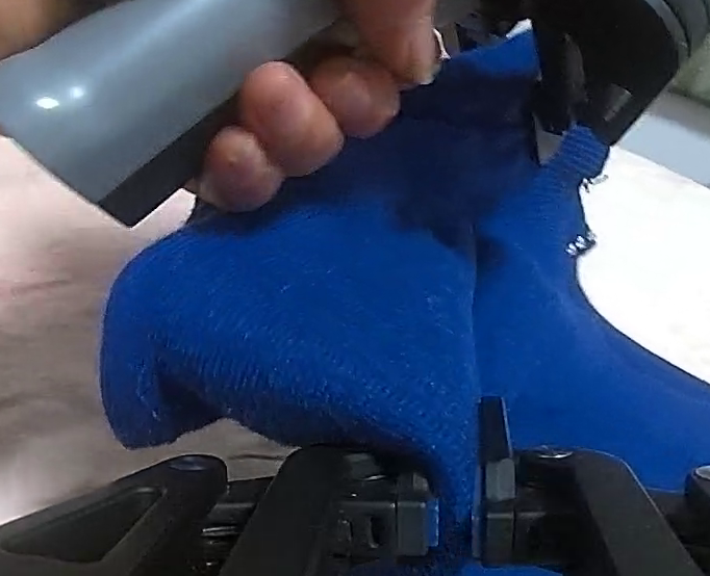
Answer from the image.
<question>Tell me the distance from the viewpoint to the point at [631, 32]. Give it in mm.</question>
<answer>The point at [631, 32] sits about 203 millimeters away.</answer>
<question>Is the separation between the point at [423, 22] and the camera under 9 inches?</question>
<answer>Yes.</answer>
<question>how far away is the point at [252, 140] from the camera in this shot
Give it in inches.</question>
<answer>Its depth is about 6.5 inches.</answer>
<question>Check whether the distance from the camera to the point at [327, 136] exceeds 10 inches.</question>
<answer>No.</answer>
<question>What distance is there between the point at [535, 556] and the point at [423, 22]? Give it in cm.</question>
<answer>That's roughly 11.3 centimeters.</answer>
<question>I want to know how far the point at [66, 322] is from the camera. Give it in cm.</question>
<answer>The camera is 29.6 centimeters from the point at [66, 322].</answer>
